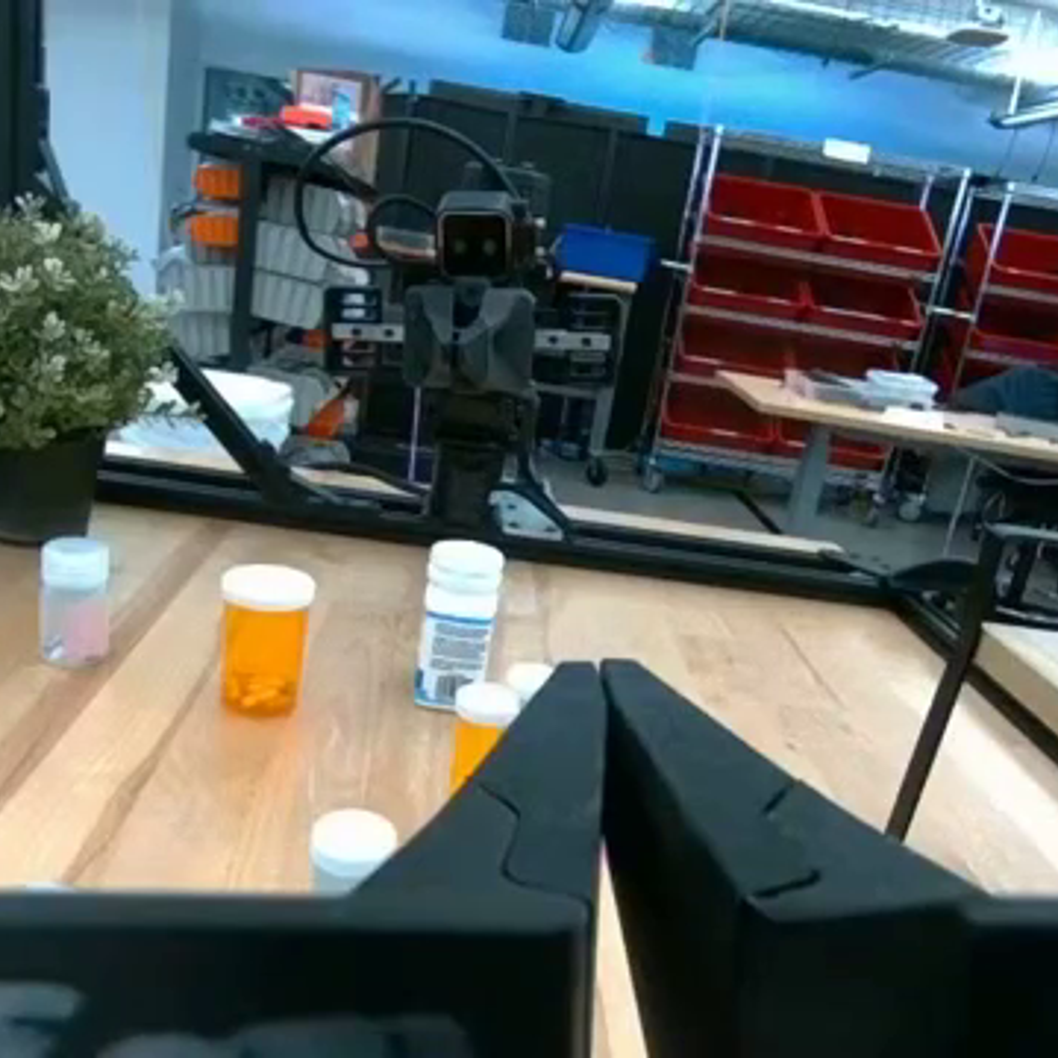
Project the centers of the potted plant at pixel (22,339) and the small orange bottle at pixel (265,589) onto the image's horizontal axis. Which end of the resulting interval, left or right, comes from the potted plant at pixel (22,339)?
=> left
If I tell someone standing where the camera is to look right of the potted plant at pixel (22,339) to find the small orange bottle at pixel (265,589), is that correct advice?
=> yes
